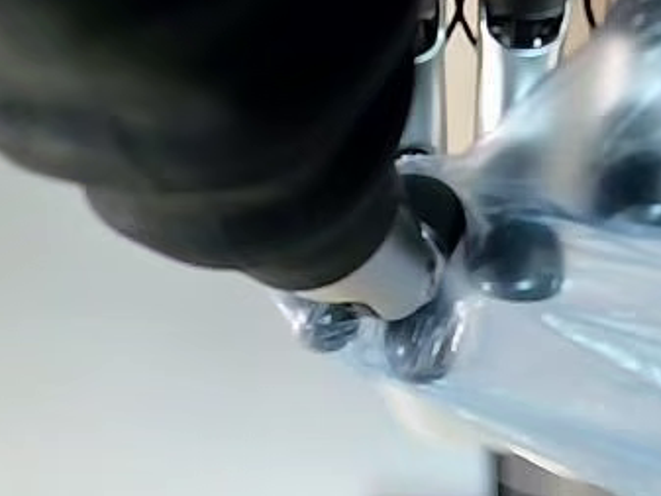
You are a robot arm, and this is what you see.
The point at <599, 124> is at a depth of 0.126 m.
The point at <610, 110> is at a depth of 0.129 m.
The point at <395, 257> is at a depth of 0.094 m.
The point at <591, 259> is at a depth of 0.125 m.
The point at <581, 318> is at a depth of 0.147 m.
